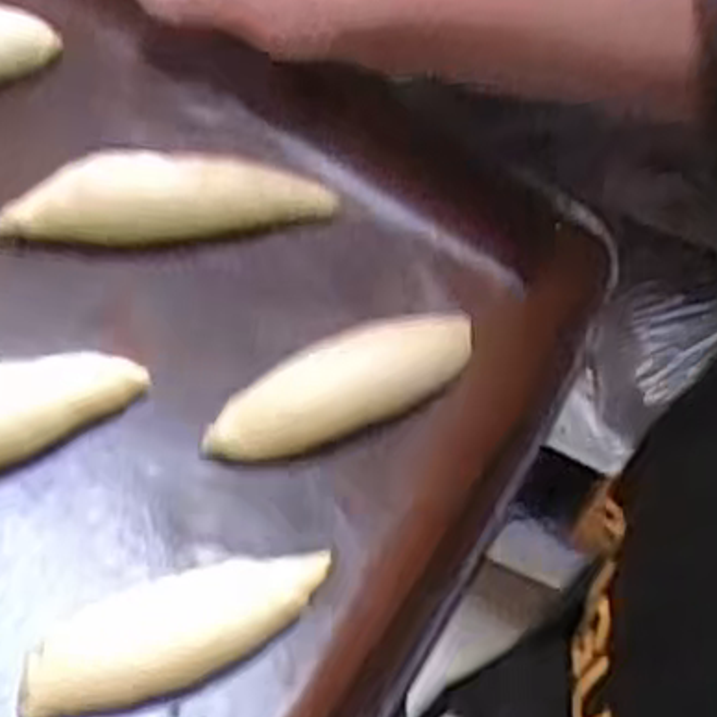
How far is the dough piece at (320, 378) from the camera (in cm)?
55.0
